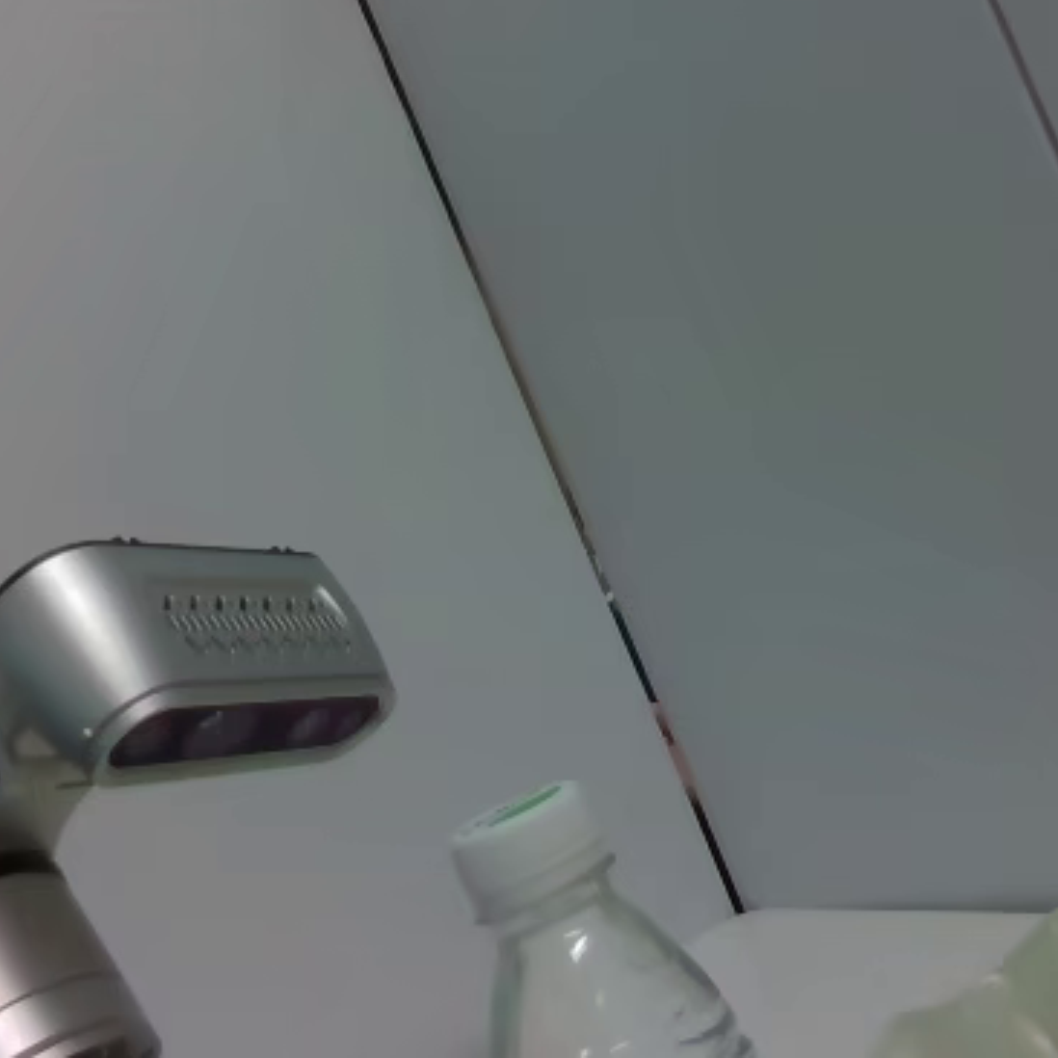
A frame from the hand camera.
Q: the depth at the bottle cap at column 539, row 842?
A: 37.8 cm.
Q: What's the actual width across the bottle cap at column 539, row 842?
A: 2.2 cm.
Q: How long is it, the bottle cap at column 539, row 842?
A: 3.1 cm.
